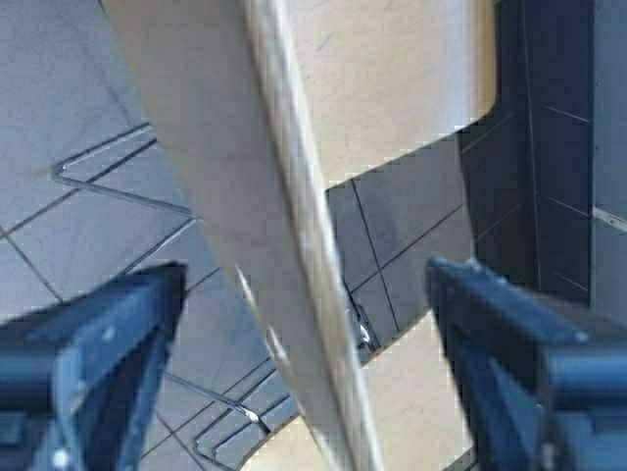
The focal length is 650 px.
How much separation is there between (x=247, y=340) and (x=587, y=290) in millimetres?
1007

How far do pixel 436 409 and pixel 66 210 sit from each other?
2.103 feet

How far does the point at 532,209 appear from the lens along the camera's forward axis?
1.718m

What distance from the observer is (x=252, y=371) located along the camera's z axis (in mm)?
1272

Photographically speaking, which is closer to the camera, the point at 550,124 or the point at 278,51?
the point at 278,51

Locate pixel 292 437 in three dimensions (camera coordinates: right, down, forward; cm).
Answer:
(-3.2, 26.3, 92.0)

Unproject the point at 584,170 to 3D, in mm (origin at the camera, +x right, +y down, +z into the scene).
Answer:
(622, -190, 1498)

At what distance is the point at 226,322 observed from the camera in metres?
1.194

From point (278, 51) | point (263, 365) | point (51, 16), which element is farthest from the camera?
point (263, 365)

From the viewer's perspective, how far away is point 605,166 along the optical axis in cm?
143.4

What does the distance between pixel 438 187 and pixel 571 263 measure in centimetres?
49.7

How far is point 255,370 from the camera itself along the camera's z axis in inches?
50.24

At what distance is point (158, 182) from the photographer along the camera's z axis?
3.283 feet

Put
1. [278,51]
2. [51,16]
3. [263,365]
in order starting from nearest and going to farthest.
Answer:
[278,51] → [51,16] → [263,365]

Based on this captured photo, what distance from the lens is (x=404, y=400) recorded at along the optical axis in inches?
38.54

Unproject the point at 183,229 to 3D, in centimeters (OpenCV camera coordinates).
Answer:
(-21.6, -3.8, 106.5)

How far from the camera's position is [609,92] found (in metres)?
1.310

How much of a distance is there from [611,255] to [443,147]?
1.711ft

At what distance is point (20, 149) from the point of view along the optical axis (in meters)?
0.862

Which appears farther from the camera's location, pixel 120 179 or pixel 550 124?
pixel 550 124

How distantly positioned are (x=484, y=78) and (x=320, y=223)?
66.1 centimetres

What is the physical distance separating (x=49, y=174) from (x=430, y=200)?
877mm

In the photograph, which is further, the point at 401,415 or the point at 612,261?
the point at 612,261
